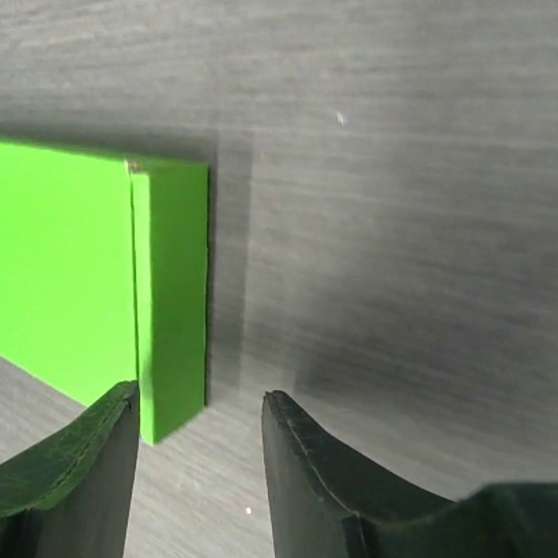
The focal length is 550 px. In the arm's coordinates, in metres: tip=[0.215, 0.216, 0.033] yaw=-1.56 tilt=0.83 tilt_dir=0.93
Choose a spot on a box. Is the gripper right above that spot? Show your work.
Box: pixel (70, 250)
Where the gripper would land: (245, 372)
Gap right in the image ≈ -0.046 m
Gap up in the image ≈ 0.034 m
Image right, in the arm's axes = (cos(yaw), sin(yaw)) = (cos(-1.56), sin(-1.56)) = (0.011, -1.000)
Image up, in the arm's axes = (-sin(yaw), cos(yaw)) = (1.000, 0.011)
Move = gap right × image right + gap up × image up = -0.046 × (0.011, -1.000) + 0.034 × (1.000, 0.011) = (0.033, 0.046) m
Target = tip + move = (0.215, 0.216) + (0.033, 0.046) = (0.248, 0.262) m
Distance to move = √(0.033² + 0.046²) = 0.057 m
Lined up (within 0.02 m)? 0.057 ≥ 0.02, so no
